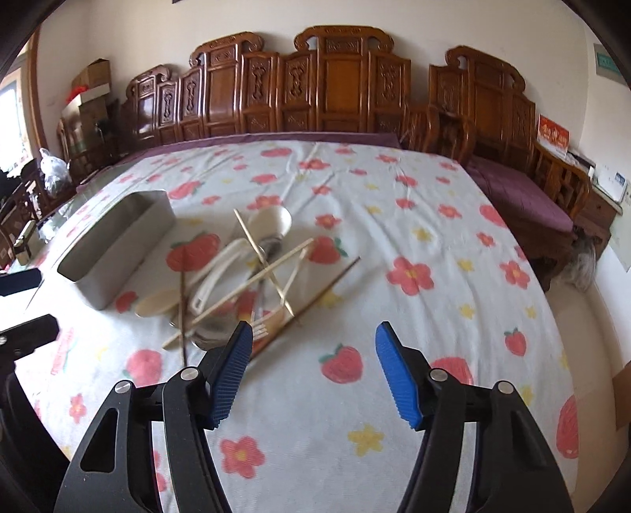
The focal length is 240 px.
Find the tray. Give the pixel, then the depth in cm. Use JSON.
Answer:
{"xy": [118, 245], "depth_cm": 23.6}

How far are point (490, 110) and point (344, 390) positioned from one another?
1478mm

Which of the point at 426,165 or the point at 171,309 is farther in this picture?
the point at 426,165

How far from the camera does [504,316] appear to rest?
8.21 inches

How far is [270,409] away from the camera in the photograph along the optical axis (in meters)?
0.161

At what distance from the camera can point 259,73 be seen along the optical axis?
1015 millimetres

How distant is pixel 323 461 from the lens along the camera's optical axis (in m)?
0.131

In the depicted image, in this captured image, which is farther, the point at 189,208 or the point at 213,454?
the point at 189,208

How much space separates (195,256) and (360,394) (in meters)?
0.251

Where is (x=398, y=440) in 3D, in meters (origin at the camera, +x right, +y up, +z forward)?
(0.063, -0.130, 0.139)

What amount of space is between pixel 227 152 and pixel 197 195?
0.258 metres

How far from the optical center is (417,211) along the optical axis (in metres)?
0.354

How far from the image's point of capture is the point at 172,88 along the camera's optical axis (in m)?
1.096

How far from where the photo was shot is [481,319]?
21.0cm

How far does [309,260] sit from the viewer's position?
0.278 meters

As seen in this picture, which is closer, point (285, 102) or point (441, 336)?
point (441, 336)

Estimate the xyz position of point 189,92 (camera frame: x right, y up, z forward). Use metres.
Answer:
(-0.797, 1.111, 1.110)

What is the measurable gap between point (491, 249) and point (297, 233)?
285mm

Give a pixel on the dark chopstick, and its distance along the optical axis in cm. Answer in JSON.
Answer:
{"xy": [316, 300], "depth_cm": 23.7}

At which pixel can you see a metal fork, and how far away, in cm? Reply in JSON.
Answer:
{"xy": [258, 330], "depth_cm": 20.9}
